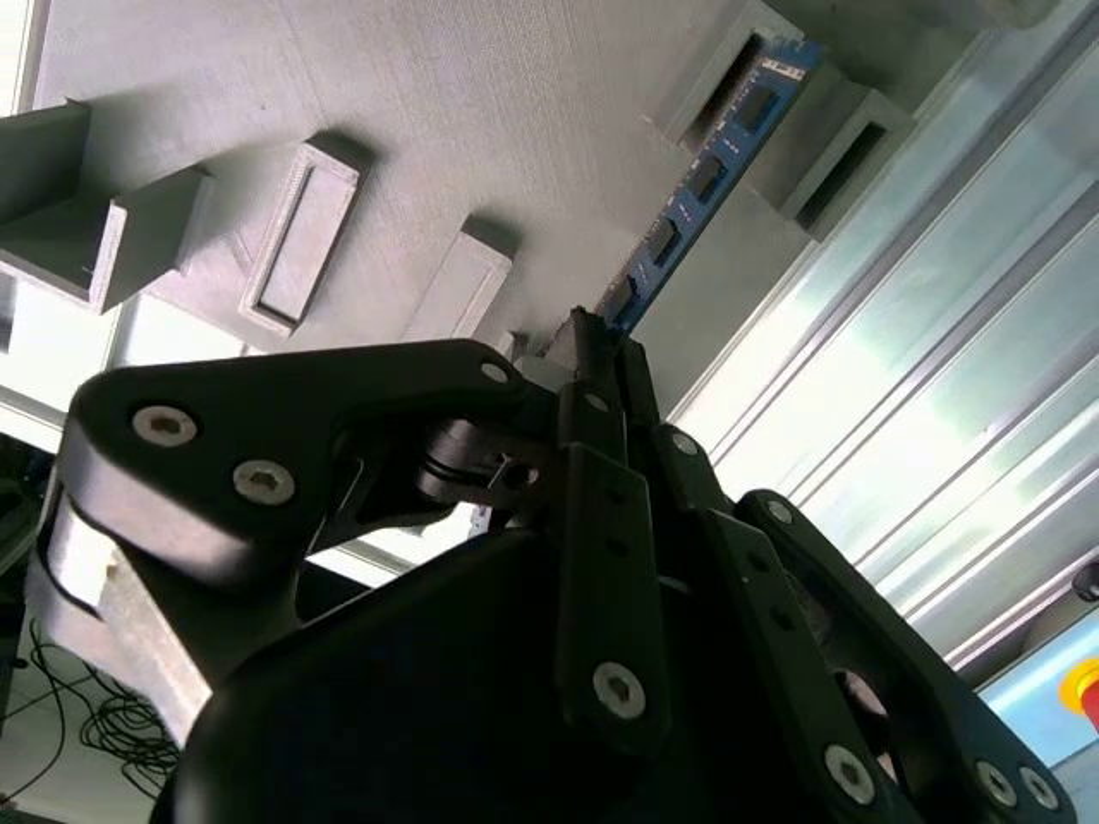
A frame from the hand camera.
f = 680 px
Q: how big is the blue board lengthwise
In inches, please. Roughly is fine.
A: Somewhere around 3 inches.
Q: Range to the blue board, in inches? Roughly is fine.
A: Depth: 6 inches.
